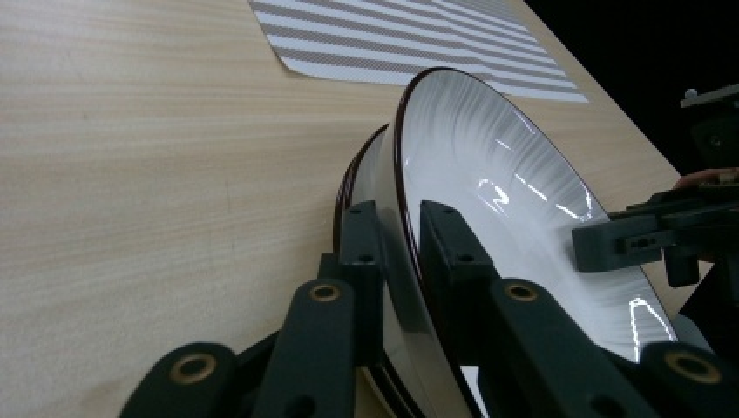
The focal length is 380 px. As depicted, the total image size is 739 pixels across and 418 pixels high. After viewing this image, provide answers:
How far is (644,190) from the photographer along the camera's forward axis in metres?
0.423

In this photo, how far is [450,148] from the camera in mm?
198

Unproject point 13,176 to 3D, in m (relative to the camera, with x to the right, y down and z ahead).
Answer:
(-0.120, -0.011, 0.127)

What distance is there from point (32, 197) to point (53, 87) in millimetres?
53

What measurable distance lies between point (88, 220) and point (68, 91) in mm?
62

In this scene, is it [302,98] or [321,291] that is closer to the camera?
[321,291]

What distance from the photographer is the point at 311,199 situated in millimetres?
184

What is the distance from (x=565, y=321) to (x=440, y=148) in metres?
0.143

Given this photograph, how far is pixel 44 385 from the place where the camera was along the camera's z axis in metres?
0.103

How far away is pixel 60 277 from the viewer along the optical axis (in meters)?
0.118

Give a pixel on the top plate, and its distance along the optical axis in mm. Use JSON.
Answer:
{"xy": [513, 216], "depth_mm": 209}

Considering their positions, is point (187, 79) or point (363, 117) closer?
point (187, 79)

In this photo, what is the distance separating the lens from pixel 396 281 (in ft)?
0.292

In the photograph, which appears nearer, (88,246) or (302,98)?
(88,246)

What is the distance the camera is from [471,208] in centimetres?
19.9

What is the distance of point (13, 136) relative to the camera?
0.439 feet

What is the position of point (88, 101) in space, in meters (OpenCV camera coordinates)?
(-0.116, -0.044, 0.155)

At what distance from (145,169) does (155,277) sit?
4.7cm
